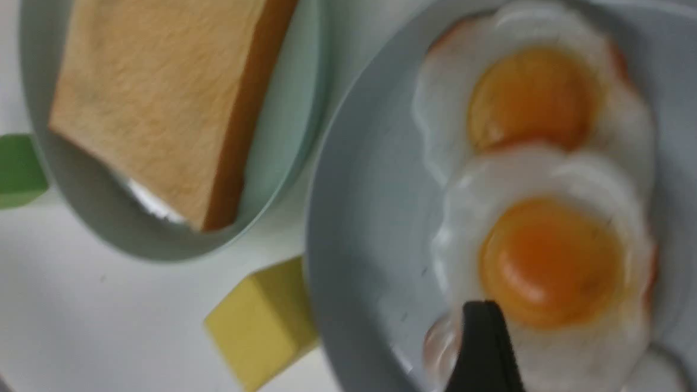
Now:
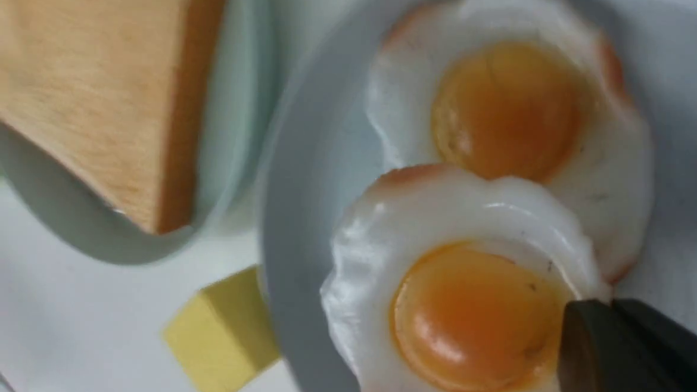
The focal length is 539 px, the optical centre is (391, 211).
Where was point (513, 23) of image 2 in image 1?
[538, 31]
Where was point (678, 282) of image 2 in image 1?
[682, 247]
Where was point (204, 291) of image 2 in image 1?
[251, 274]
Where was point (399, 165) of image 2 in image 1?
[436, 156]
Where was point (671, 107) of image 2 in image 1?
[668, 96]
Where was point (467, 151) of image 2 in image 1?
[498, 138]
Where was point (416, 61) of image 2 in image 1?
[455, 64]
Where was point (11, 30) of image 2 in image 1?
[82, 53]
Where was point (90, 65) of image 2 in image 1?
[158, 81]
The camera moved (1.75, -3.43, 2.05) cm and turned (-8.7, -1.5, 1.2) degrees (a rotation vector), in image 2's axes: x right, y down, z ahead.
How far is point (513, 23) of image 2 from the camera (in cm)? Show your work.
In image 1: (538, 31)
Lens distortion: small
Corrected for the turn = (538, 31) rotated by (8.7, 1.5, -1.2) degrees = (559, -71)
Shift in y = -71 − 23 = -94 px
Pixels from centre = -71 − 211 = -282 px
Depth = (focal length × move down − pixels from centre × move ahead) / shift = (539 × (-3.43) − (-282) × 2.05) / (-94) = (-1848.77 − (-578.1)) / (-94) = -1270.67 / (-94) = 13.5 cm
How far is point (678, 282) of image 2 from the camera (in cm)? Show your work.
In image 1: (682, 247)
Lens distortion: small
Corrected for the turn = (682, 247) rotated by (8.7, 1.5, -1.2) degrees = (701, 159)
Shift in y = 159 − 282 = -123 px
Pixels from centre = 159 − 211 = -52 px
Depth = (focal length × move down − pixels from centre × move ahead) / shift = (539 × (-3.43) − (-52) × 2.05) / (-123) = (-1848.77 − (-106.6)) / (-123) = -1742.17 / (-123) = 14.2 cm
